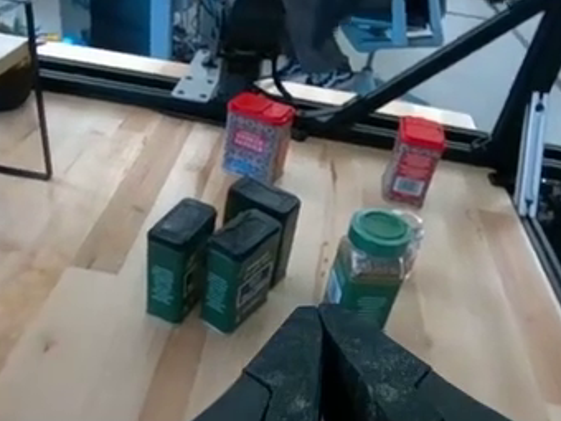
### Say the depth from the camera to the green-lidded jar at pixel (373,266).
37.9 centimeters

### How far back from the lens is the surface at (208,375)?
38.4 centimeters

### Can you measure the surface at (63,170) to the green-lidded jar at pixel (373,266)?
37.0 centimeters

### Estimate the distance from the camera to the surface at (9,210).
50.6 centimeters

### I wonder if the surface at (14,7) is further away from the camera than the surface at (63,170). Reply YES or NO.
NO

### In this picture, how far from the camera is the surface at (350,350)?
8.1 centimeters

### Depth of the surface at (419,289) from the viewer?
50.3 centimeters

